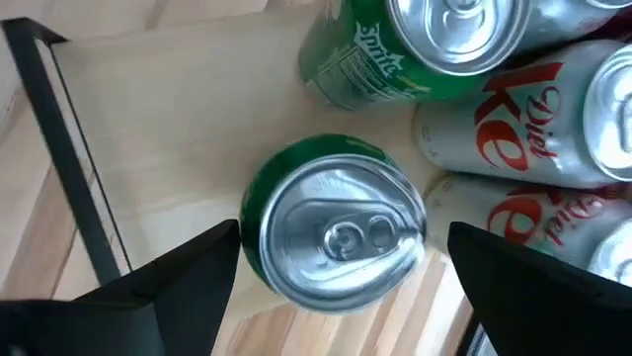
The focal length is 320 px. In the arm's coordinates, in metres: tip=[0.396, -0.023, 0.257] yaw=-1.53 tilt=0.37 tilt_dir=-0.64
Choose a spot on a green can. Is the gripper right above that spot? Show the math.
Green can: pixel (336, 222)
Where the gripper would land: (353, 232)
Offset right in the picture: about -0.007 m
Offset up in the picture: about 0.004 m
Picture right, in the arm's axes = (cos(yaw), sin(yaw)) = (cos(-1.53), sin(-1.53)) = (0.041, -0.999)
Picture up, in the arm's axes = (-sin(yaw), cos(yaw)) = (0.999, 0.041)
Move = offset right * picture right + offset up * picture up = -0.007 * (0.041, -0.999) + 0.004 * (0.999, 0.041) = (0.004, 0.007) m
Target = tip + move = (0.396, -0.023) + (0.004, 0.007) = (0.400, -0.016) m
Distance to move = sqrt(0.004^2 + 0.007^2) = 0.008 m
Lined up (within 0.02 m)? 0.008 < 0.02, so yes
